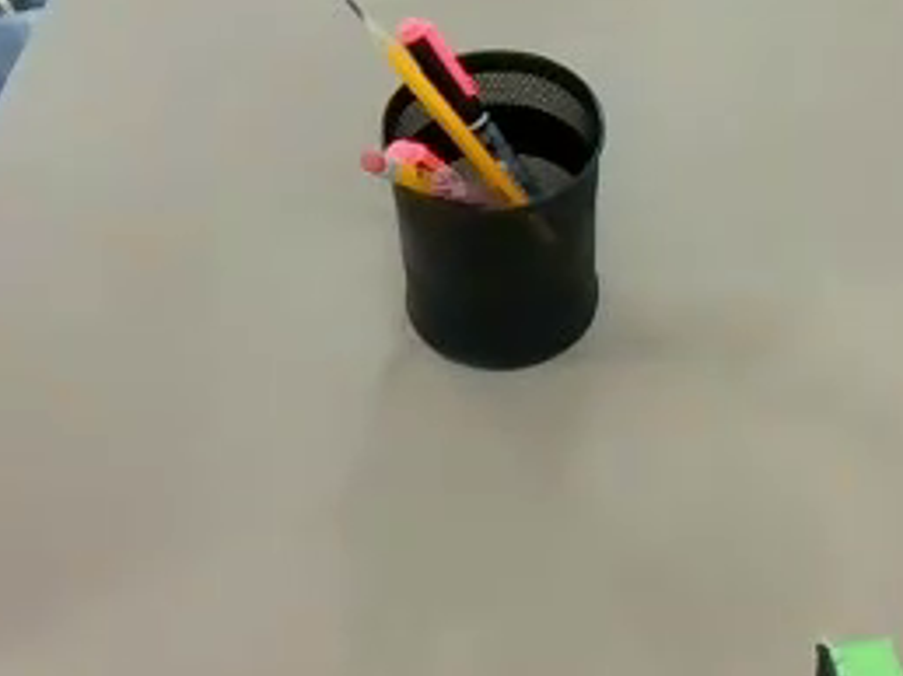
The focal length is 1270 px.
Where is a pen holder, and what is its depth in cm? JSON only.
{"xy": [502, 281], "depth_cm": 47.4}
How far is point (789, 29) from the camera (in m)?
0.625
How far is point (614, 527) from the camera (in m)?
0.474
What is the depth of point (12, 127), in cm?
62.7
